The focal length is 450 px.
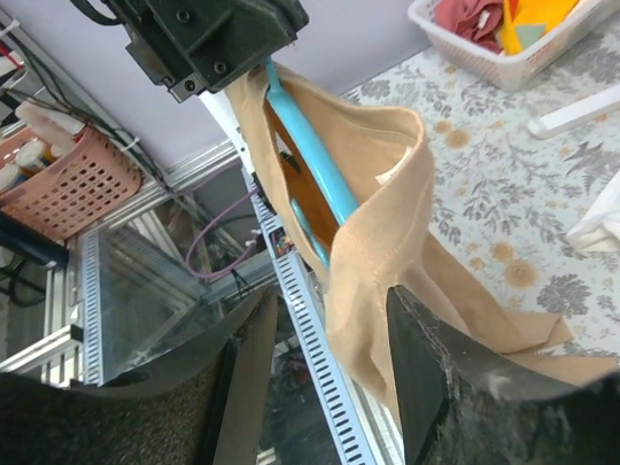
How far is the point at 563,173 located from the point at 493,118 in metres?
0.16

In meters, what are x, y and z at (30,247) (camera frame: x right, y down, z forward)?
(-0.539, 0.029, 0.890)

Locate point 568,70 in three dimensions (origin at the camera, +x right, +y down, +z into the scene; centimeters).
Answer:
(43.4, -27.2, 72.4)

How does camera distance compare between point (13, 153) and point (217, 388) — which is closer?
point (217, 388)

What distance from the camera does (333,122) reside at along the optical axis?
26.1 centimetres

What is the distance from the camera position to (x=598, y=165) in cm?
61.8

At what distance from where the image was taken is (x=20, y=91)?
746 millimetres

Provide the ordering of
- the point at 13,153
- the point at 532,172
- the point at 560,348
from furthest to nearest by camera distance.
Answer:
the point at 13,153 > the point at 532,172 > the point at 560,348

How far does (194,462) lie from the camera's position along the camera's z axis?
64 mm

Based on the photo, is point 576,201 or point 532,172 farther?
point 532,172

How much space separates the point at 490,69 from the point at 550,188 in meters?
0.22

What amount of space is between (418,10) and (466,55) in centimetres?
13.6

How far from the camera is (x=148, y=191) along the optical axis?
978 millimetres

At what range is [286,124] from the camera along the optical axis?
231 mm

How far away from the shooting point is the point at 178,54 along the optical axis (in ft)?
0.83

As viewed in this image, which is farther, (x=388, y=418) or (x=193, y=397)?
(x=388, y=418)

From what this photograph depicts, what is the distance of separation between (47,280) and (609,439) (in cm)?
107.4

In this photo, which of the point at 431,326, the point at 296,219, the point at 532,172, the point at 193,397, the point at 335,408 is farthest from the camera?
the point at 532,172

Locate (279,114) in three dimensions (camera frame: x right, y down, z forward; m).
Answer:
(-0.016, -0.062, 0.237)

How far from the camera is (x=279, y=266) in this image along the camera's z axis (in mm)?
740

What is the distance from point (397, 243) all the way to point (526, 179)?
55.2cm

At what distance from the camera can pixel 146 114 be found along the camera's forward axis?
873 millimetres
